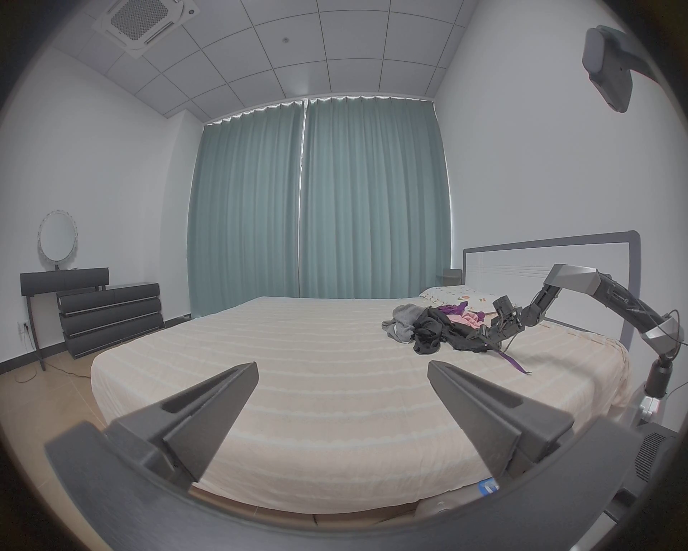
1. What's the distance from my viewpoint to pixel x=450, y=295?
Approx. 1189 millimeters
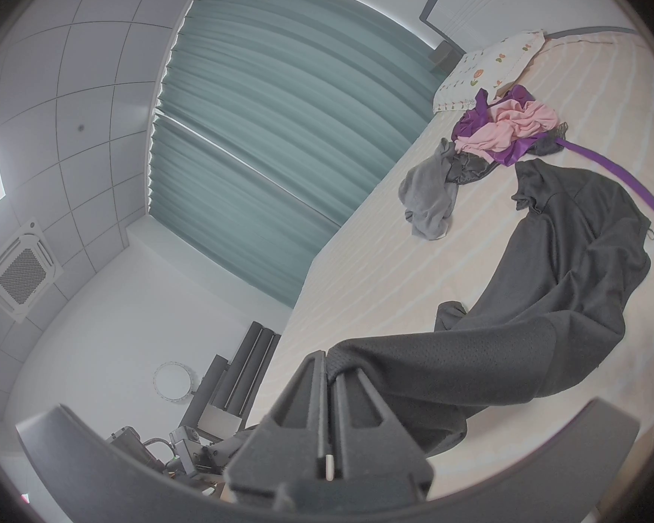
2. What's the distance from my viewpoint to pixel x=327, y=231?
Approx. 1971 millimeters
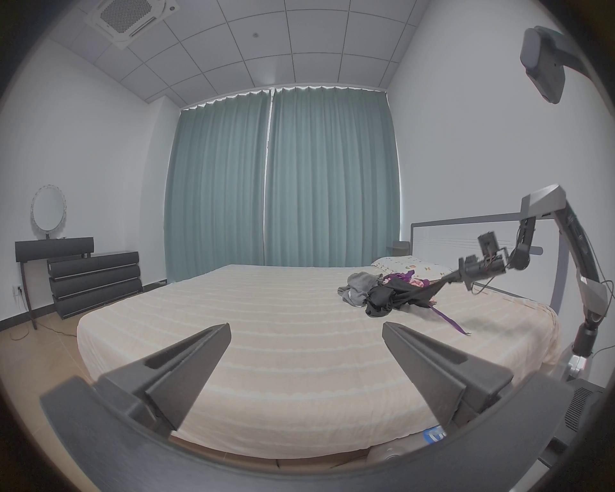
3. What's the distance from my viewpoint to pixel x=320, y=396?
Approx. 262 millimeters
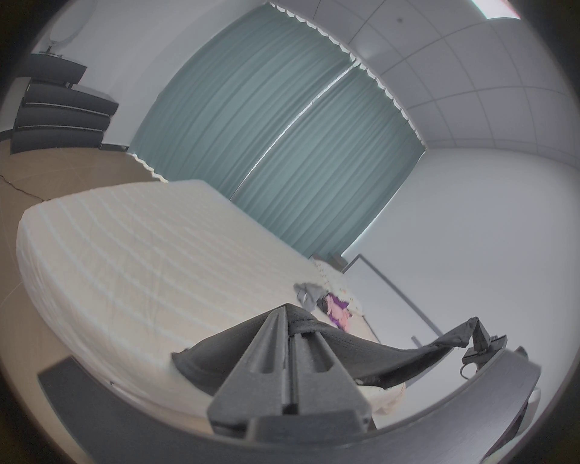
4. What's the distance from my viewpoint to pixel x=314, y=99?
Approx. 1494 millimeters
